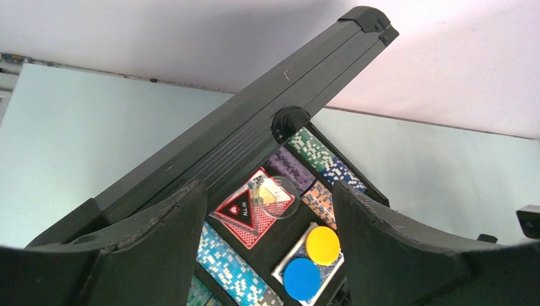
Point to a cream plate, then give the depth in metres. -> No cream plate in view
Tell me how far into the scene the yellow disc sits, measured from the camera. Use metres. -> 0.37
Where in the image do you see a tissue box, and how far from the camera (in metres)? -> Not in the image
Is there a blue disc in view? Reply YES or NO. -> YES
